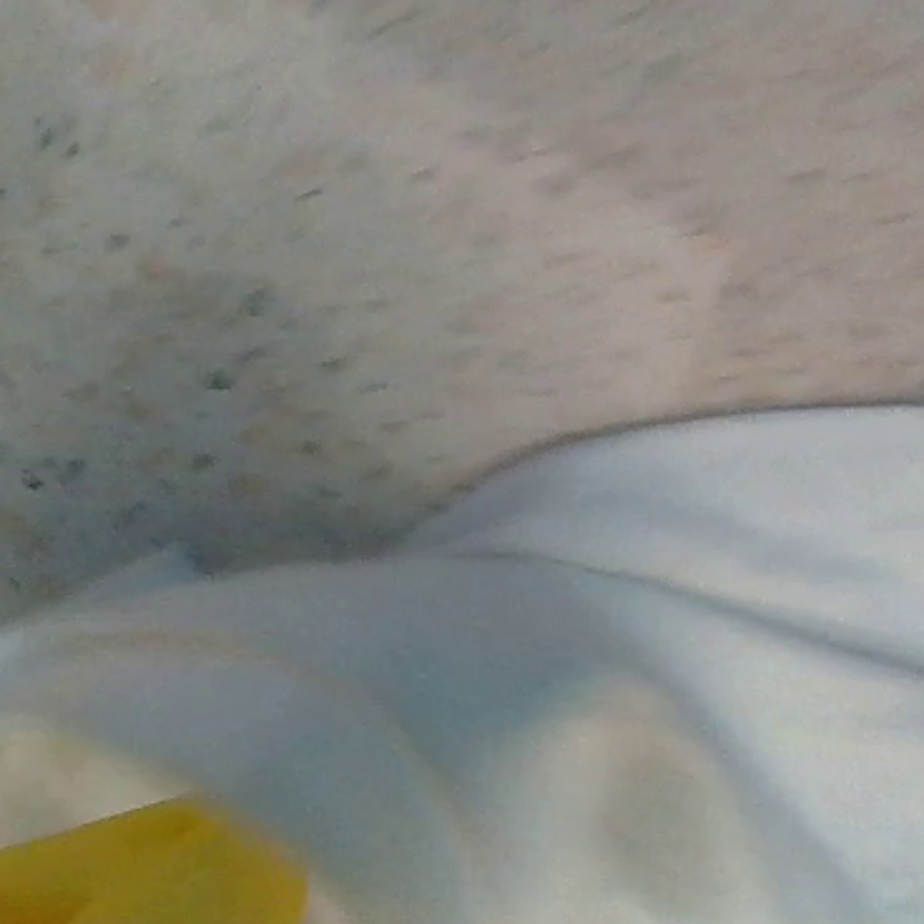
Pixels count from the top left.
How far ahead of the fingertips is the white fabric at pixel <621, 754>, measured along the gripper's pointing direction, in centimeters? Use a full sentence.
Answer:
In the pointing direction, the distance still to close between the jaws and the white fabric is 6.3 cm.
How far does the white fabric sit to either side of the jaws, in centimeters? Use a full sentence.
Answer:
To be in line with the white fabric, the fingertips should slide 0.1 cm left.
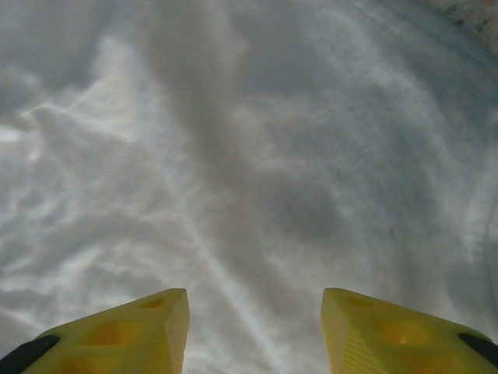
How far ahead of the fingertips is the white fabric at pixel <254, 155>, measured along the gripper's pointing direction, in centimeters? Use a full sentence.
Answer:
In the pointing direction, the distance still to close between the jaws and the white fabric is 5.6 cm.
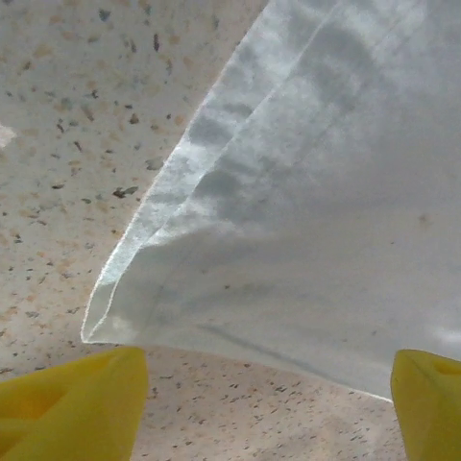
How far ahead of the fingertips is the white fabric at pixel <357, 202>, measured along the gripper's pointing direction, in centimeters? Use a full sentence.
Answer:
In the pointing direction, the distance still to close between the jaws and the white fabric is 5.0 cm.
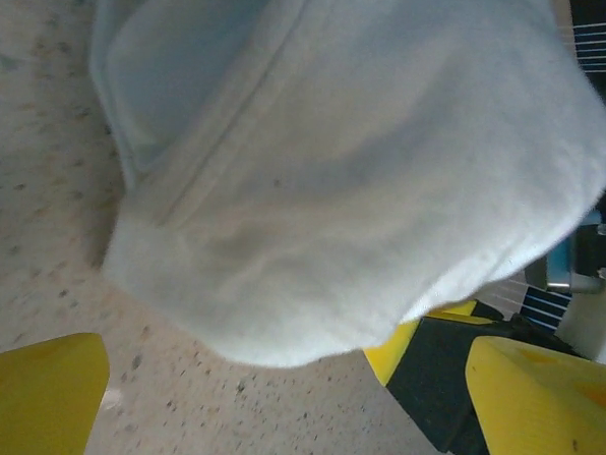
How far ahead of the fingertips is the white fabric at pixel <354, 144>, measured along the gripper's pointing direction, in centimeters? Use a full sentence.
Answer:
In the pointing direction, the distance still to close between the jaws and the white fabric at pixel <354, 144> is 2.1 cm.
